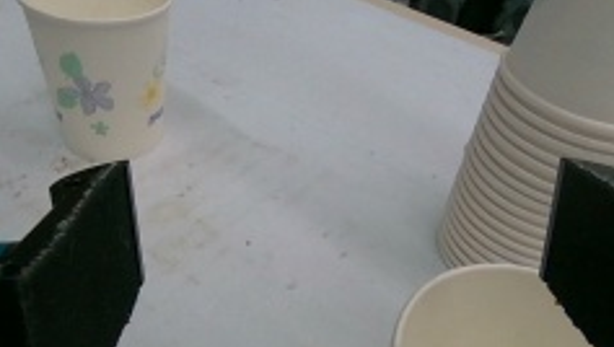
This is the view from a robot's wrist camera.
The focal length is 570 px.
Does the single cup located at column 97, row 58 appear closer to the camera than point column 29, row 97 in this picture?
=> Yes.
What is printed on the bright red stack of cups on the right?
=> The stack of cups on the right is not bright red but off-white, and no printed design is visible on it.
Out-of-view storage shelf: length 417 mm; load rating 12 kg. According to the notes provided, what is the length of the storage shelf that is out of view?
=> 417 mm
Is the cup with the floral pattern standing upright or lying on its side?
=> The cup with the floral pattern is standing upright.
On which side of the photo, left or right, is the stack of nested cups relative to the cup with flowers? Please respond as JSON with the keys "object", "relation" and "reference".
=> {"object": "stack of nested cups", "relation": "to the right of", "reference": "cup with flowers"}
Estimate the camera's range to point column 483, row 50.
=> It's about 47.0 centimeters away.
